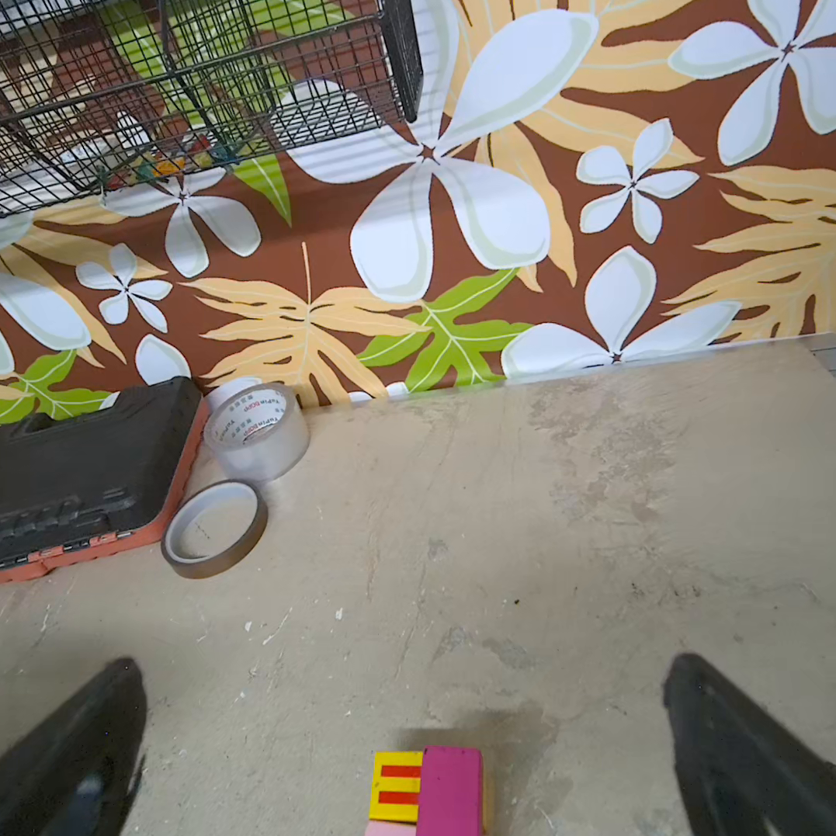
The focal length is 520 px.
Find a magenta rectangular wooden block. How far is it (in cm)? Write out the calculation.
Pixel: (452, 787)
Opposite edges: (419, 801), (482, 803)
Size in pixels = sqrt((482 - 419)^2 + (803 - 801)^2) = 63 px
Actual size ≈ 3.0 cm
Depth = focal length * actual size / size in pixels = 520 * 3.0 / 63 = 24.8 cm
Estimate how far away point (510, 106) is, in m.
0.424
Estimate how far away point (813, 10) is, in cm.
37.2
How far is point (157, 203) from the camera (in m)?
0.498
